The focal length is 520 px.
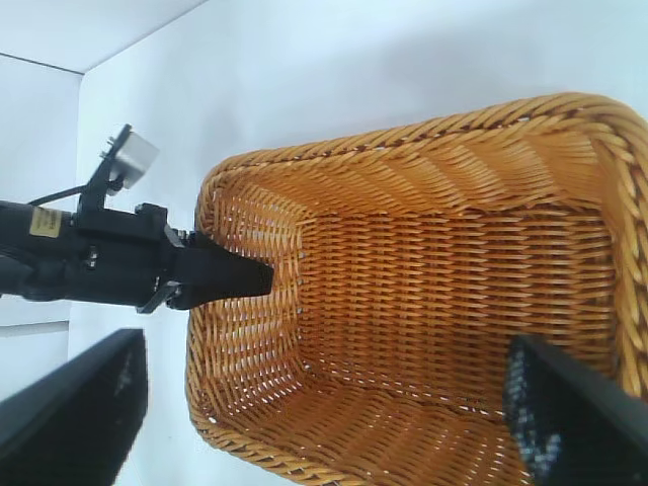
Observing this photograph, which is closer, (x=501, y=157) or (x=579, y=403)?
(x=579, y=403)

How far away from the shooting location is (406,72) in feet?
1.16

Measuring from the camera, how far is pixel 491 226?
298 millimetres

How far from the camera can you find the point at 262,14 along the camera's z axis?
460mm

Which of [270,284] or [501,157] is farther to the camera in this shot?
[270,284]

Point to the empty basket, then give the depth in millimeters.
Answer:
[405, 151], 250 millimeters

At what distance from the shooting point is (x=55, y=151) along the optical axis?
70.8 cm

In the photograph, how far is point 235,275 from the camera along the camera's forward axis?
325 millimetres

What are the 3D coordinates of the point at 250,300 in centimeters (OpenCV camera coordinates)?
(-5.3, 4.7, 35.8)

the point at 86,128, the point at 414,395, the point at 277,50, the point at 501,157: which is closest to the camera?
the point at 501,157

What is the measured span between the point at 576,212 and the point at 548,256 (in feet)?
0.09

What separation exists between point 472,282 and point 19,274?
24.0 cm

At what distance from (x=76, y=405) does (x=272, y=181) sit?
0.25m

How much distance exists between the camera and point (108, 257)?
0.28 m

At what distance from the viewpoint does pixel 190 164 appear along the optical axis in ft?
1.67

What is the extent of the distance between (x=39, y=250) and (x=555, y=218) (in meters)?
0.26

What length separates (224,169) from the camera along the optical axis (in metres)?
0.34

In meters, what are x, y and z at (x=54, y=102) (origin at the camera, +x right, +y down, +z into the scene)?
(-0.367, -0.173, 0.704)
